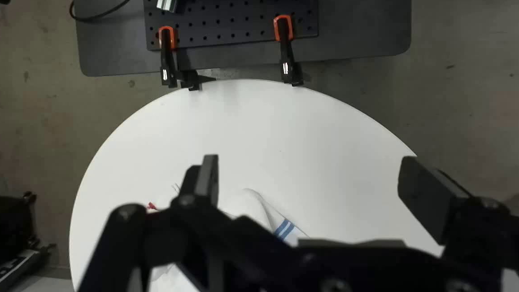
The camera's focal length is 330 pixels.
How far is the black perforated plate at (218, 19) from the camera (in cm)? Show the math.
Physical size ≈ 30.3 cm
Opposite edges: (144, 10), (317, 6)
Size in pixels = √((317 - 144)² + (10 - 6)²) = 173 px
Distance = focal length · physical size / size in pixels = 330 · 30.3 / 173 = 57.8 cm
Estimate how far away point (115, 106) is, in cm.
159.8
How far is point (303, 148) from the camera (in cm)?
65.6
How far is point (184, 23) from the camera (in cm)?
57.4
